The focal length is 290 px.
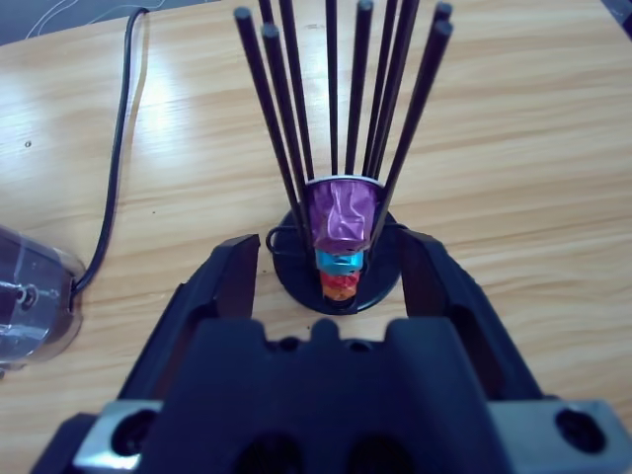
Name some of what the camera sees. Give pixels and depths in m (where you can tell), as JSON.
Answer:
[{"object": "black capsule stand", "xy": [383, 275], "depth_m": 0.236}, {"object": "black cable", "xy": [118, 146]}]

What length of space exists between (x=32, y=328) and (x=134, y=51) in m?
0.32

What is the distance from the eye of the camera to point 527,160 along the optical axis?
0.28 metres

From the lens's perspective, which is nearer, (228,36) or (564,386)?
(564,386)

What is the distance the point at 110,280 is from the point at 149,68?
246 mm

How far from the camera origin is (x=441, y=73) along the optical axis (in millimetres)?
315

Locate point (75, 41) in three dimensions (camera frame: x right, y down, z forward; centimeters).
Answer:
(-31.1, -26.2, 35.2)

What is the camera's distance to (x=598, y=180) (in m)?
0.27

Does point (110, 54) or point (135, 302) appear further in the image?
point (110, 54)

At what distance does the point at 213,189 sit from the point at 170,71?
6.56 inches

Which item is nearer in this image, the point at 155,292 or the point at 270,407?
the point at 270,407

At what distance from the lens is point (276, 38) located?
0.06 metres

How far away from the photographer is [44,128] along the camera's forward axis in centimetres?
30.7

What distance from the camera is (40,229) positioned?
267 mm

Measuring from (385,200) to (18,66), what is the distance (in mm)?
510

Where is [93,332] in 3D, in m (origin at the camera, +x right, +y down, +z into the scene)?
(-0.187, 0.066, 0.235)

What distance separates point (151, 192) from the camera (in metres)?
0.28

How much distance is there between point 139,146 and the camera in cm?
29.4
